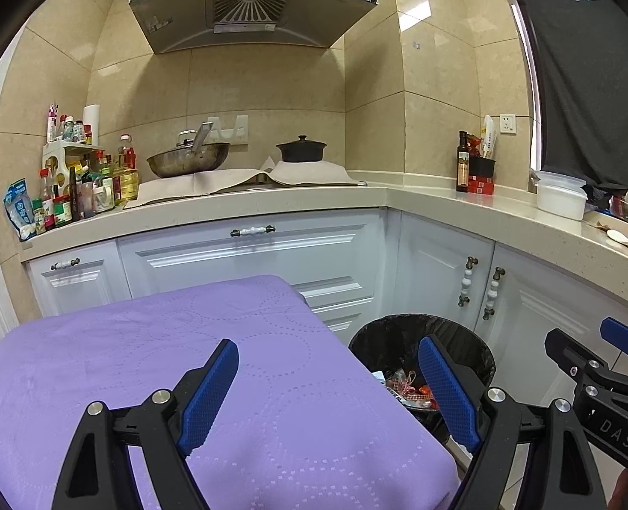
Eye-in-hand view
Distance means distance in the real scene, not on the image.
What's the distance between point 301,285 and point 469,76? It's about 1155 mm.
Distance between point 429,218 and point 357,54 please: Roughly 962 mm in a straight line.
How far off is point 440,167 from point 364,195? That's roughly 417 mm.
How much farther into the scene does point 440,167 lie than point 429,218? My estimate is 275 mm.
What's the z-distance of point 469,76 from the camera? Around 817 mm.
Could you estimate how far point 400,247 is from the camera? Depth: 775 mm.
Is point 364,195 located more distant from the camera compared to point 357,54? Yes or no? no
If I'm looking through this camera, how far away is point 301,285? Close to 789 mm.
